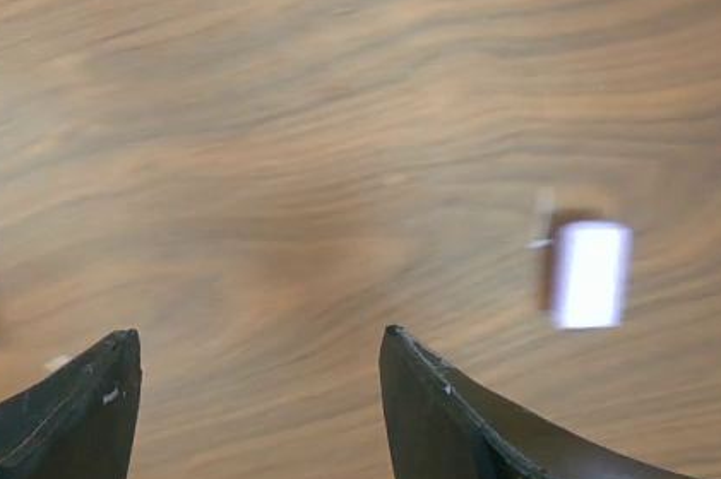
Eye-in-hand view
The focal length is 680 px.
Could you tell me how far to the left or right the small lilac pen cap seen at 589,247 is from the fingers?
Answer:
Around 124 millimeters right.
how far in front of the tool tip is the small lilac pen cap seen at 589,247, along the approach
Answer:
It's 85 millimeters.
